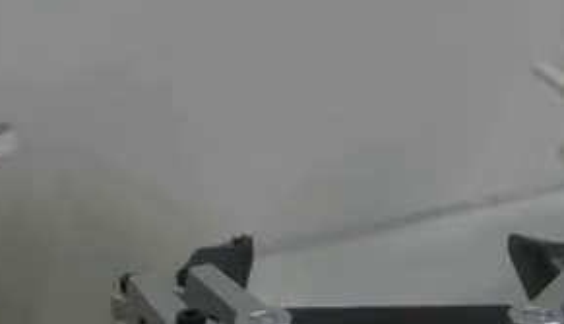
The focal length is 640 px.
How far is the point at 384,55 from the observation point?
656 millimetres

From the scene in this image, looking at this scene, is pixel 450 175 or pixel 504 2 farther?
pixel 450 175

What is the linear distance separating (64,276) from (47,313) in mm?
55

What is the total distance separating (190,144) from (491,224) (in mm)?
333

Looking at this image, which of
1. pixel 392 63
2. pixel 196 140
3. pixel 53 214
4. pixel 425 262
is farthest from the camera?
pixel 53 214

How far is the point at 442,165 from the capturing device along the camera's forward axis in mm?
683

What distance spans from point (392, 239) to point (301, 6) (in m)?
0.262

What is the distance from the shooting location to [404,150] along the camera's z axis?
684 mm

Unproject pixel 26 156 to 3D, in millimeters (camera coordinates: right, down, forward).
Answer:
(-287, -9, 754)

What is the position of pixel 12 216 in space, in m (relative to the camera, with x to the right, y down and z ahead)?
(-0.309, 0.060, 0.780)

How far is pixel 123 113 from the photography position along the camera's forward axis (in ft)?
2.366

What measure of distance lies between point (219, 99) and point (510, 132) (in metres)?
0.315

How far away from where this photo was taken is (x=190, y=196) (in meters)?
0.739

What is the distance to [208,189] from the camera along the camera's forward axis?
73.3cm

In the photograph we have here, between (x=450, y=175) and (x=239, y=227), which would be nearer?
(x=450, y=175)

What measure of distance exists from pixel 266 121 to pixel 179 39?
0.417ft

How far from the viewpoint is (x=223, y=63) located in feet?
2.250

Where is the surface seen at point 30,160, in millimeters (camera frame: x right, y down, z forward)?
(-283, -4, 755)

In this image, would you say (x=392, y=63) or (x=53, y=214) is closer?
(x=392, y=63)

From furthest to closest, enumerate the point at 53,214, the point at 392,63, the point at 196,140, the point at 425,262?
the point at 53,214 → the point at 196,140 → the point at 392,63 → the point at 425,262

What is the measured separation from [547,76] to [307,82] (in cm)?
36.5

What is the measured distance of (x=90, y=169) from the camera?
74.8 centimetres

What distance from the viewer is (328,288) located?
2.015 ft
